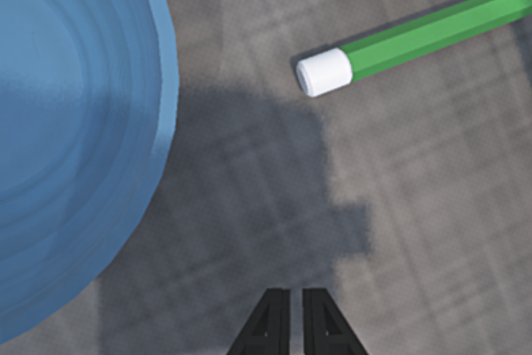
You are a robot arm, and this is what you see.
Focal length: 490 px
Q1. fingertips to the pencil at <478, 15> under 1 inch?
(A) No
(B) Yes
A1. (A)

